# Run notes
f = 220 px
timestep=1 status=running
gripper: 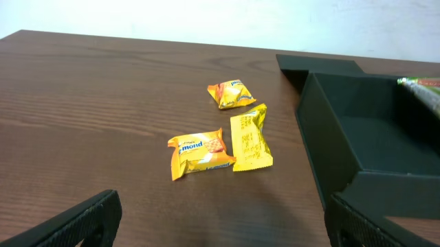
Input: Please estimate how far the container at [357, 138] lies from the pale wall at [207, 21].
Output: Looks like 43.9 cm.
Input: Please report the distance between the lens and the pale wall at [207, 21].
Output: The camera is 56.8 cm from the pale wall at [207, 21].
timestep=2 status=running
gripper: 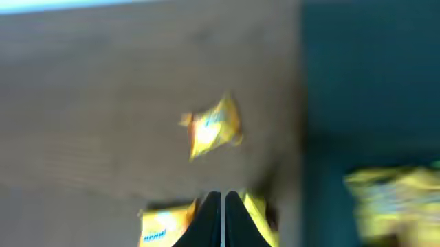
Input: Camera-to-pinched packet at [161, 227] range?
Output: 25.8 cm.
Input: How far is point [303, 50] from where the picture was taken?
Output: 31.0 cm from the camera.
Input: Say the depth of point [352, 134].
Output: Around 26.6 cm.
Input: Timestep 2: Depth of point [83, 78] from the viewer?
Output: It's 38.3 cm away.
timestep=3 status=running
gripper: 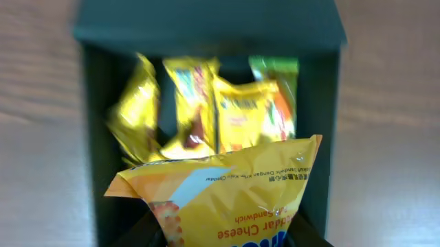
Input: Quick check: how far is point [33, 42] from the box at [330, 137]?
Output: About 29.4 cm, straight-line.
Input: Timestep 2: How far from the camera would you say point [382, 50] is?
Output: About 28.6 cm from the camera.
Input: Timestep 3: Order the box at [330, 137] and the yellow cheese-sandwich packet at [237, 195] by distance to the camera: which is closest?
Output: The yellow cheese-sandwich packet is nearer the lens.
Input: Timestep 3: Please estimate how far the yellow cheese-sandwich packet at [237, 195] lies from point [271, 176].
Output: Roughly 1.2 cm in a straight line.
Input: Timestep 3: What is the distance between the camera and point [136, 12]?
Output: Maybe 15.7 cm.
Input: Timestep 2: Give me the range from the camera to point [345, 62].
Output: It's roughly 29.2 cm from the lens.
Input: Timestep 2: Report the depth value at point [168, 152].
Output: I'd say 31.1 cm.
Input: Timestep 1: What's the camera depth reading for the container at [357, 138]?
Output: Estimated at 34.3 cm.
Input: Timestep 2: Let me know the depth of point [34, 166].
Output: The camera is 35.3 cm from point [34, 166].
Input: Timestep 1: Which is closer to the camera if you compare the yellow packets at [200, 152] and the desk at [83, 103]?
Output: Pretty sure it's the yellow packets.
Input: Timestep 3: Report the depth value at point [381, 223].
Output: Approximately 29.6 cm.
